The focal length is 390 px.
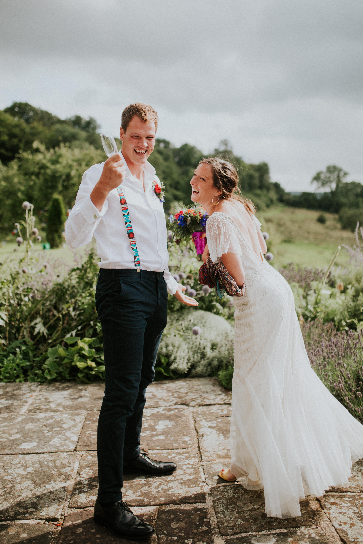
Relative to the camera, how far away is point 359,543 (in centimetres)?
177

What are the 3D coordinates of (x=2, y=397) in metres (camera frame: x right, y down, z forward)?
(-1.55, 1.09, 3.37)

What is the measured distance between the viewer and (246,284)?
7.16 feet

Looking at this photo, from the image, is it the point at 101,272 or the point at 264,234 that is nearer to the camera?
the point at 101,272

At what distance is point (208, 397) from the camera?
336 centimetres

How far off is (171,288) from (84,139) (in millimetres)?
30266

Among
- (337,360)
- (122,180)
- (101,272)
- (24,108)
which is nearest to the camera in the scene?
(122,180)

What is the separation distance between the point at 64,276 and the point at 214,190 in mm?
2800

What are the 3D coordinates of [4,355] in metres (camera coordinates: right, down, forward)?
(-1.80, 0.85, 3.97)

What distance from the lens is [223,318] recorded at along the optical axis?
442 cm

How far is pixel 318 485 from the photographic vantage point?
198 cm

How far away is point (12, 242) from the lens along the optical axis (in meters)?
16.8

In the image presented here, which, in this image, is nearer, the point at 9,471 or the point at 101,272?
the point at 101,272

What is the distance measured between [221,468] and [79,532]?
0.91 metres

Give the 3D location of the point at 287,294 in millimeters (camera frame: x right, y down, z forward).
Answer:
(612, 128, 2244)

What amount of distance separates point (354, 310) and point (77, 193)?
3.85 meters

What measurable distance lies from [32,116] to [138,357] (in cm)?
4489

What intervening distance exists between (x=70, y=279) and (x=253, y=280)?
2638 mm

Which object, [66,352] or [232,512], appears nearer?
[232,512]

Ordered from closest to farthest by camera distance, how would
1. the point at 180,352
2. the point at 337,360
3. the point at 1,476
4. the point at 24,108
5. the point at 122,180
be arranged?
the point at 122,180
the point at 1,476
the point at 337,360
the point at 180,352
the point at 24,108

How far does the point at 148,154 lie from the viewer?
2096 mm

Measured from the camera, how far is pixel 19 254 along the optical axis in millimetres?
8117

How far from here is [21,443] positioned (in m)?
2.67
